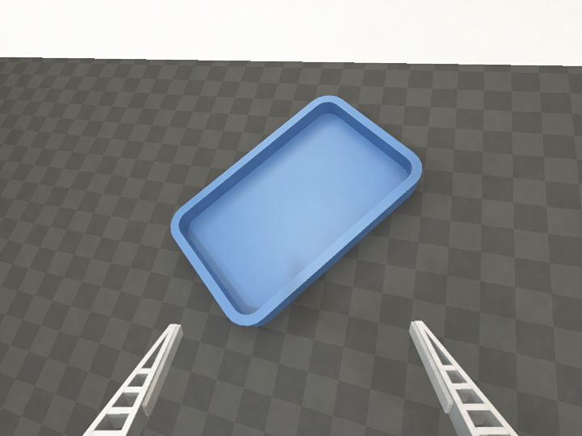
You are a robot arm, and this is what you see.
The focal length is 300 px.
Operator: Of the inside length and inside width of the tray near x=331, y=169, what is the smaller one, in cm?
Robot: roughly 12.3 cm
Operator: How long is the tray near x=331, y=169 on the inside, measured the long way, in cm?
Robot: roughly 20.6 cm
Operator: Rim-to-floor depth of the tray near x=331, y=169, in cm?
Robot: roughly 1.8 cm
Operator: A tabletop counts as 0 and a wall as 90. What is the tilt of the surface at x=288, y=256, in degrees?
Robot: roughly 0°
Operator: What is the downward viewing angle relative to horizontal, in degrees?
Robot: roughly 66°
